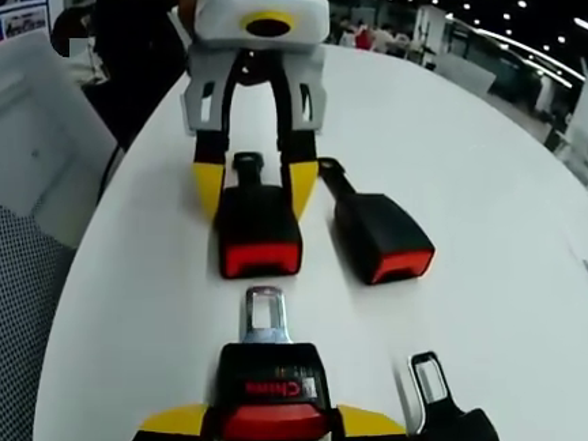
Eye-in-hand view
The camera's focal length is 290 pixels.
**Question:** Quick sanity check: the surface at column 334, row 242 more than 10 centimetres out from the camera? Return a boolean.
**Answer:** true

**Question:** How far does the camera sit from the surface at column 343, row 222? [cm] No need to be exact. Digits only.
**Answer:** 21

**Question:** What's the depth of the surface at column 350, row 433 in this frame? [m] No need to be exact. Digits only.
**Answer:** 0.07

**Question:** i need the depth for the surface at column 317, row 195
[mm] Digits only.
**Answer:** 263

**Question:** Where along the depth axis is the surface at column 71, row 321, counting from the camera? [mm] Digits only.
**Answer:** 140

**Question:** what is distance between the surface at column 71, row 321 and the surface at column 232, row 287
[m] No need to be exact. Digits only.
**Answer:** 0.11

